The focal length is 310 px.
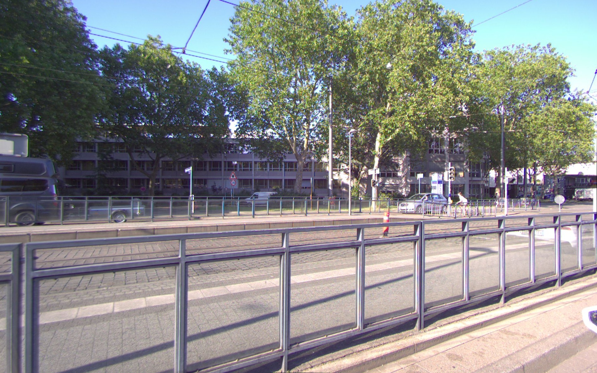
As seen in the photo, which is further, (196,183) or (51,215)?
(196,183)

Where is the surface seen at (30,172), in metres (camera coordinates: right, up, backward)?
(-10.52, 0.63, -11.90)

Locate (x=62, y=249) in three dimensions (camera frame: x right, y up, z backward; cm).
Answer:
(-592, -144, -760)

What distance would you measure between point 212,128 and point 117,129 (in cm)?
1210

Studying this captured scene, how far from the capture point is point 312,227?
12.4 meters

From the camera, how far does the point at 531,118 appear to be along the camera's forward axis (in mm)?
40314

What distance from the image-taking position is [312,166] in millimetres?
56715

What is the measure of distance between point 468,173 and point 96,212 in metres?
59.7

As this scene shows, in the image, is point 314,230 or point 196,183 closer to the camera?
point 314,230

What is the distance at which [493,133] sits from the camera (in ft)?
128

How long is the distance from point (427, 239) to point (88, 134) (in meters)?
22.8

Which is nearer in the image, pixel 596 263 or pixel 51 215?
pixel 596 263

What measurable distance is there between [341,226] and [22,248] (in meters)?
9.91

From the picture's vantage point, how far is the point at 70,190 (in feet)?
40.8

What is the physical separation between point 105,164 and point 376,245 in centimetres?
5346

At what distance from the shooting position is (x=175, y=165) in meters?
55.3

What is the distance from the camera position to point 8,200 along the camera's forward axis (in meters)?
10.0

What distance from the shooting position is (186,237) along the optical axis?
9.80 meters

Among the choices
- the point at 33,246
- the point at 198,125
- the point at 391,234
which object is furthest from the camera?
the point at 198,125

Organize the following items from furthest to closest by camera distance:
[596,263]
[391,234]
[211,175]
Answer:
[211,175] > [391,234] > [596,263]

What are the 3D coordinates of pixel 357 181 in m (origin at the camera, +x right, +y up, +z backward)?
(10.04, 1.19, -54.68)

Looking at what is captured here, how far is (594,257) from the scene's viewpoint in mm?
4986

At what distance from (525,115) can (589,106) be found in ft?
21.7
